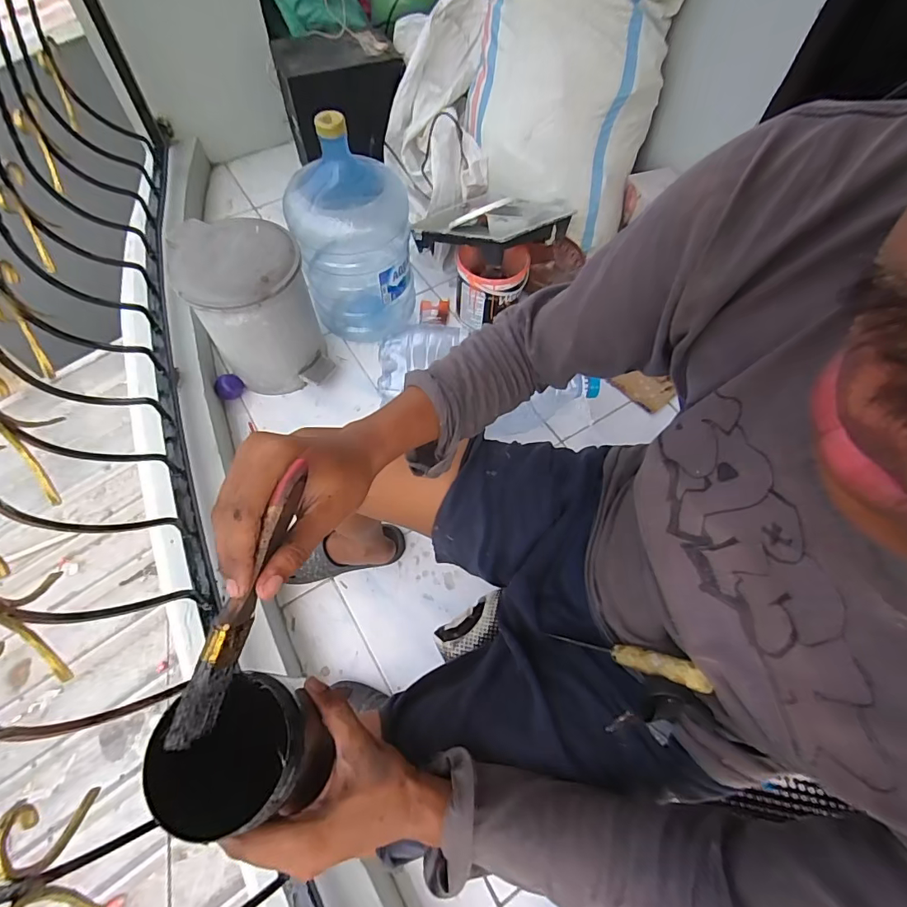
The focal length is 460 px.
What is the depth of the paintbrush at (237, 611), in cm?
27.1
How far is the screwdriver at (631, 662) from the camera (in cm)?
41.6
